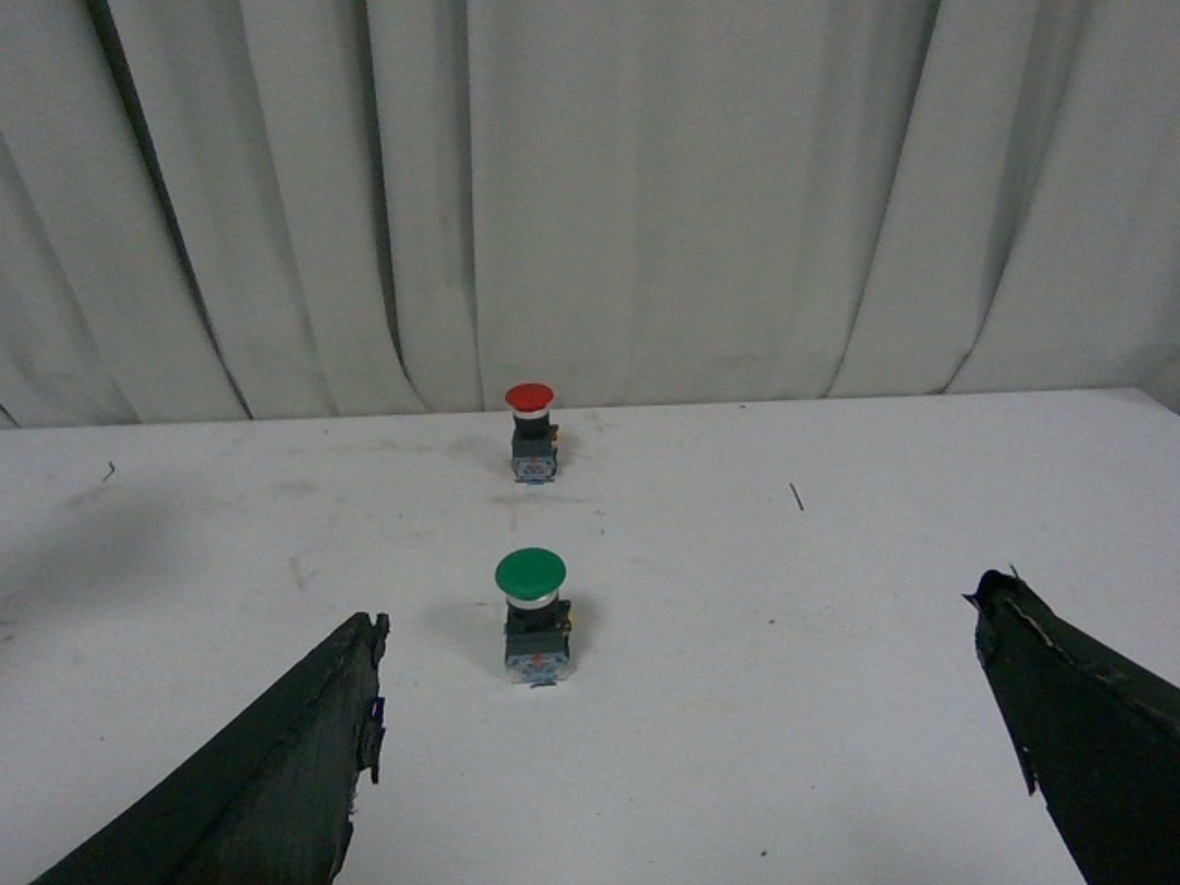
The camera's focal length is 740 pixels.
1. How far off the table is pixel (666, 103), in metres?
approx. 0.275m
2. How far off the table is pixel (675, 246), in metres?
approx. 0.164m
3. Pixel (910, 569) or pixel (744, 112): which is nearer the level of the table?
pixel (910, 569)
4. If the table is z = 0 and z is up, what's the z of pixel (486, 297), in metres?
approx. 0.125m
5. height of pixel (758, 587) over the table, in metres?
approx. 0.000m
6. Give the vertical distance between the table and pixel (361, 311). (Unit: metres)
approx. 0.118m
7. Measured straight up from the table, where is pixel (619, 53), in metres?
approx. 0.310m
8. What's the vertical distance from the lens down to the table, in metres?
approx. 0.336m
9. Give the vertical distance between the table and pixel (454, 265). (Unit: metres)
approx. 0.155m
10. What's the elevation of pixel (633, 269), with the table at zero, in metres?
approx. 0.144m
